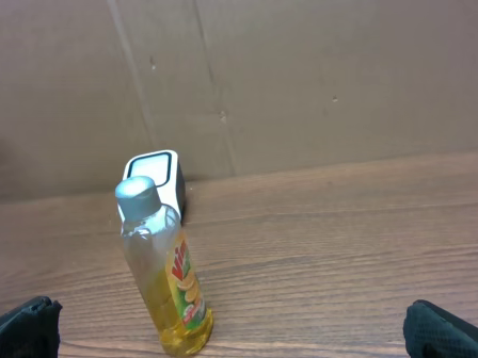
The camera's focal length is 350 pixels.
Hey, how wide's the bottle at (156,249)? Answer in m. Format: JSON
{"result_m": 0.046}

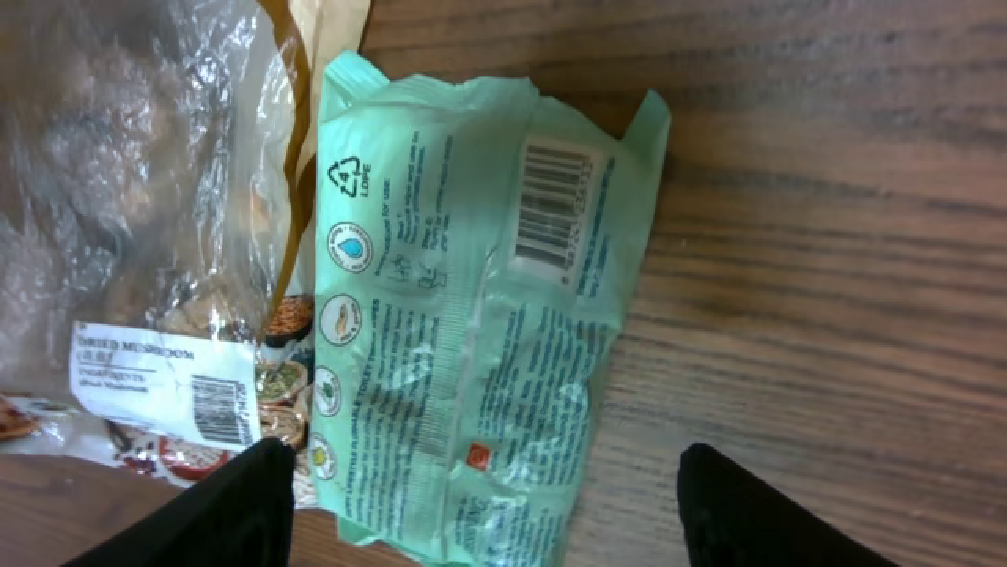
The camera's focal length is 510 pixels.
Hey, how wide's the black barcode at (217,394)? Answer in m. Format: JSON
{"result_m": 0.015}

